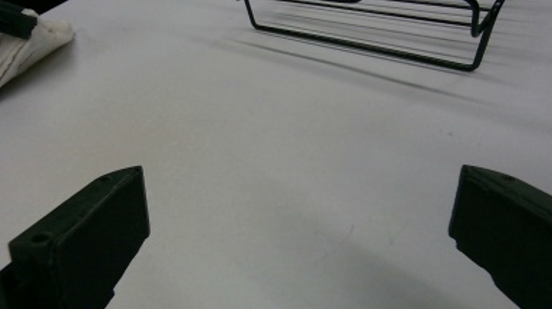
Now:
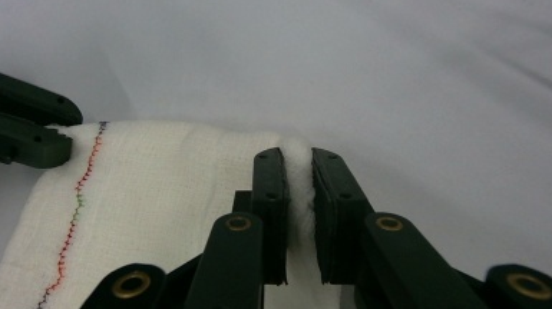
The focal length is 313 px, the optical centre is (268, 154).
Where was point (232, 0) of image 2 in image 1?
[125, 45]
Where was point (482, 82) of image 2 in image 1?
[223, 46]
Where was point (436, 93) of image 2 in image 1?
[207, 53]
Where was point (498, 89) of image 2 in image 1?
[228, 47]
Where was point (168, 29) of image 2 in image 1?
[90, 61]
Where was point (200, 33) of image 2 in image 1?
[107, 59]
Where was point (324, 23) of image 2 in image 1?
[166, 43]
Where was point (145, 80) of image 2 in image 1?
[77, 81]
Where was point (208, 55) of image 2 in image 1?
[111, 65]
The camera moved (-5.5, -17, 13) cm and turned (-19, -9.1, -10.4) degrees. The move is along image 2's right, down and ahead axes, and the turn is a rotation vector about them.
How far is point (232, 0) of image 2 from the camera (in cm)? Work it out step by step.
Same point in image 1: (125, 45)
Lens distortion: small
Without the rotation = (125, 45) rotated by (19, 9.1, 10.4) degrees = (194, -106)
Parallax in y = -106 - 0 = -106 px
Pixels from centre = -106 - 154 = -260 px
Depth = (focal length × move down - pixels from centre × move ahead) / parallax = (313 × (-17) - (-260) × 13) / (-106) = (-5321 - (-3380)) / (-106) = -1941 / (-106) = 18.3 cm
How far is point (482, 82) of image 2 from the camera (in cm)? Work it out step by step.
Same point in image 1: (223, 46)
Lens distortion: small
Without the rotation = (223, 46) rotated by (19, 9.1, 10.4) degrees = (304, -93)
Parallax in x = 304 - 482 = -178 px
Pixels from centre = 304 - 268 = 36 px
Depth = (focal length × move right - pixels from centre × move ahead) / parallax = (313 × (-5.5) - 36 × 13) / (-178) = (-1721.5 - 468) / (-178) = -2189.5 / (-178) = 12.3 cm
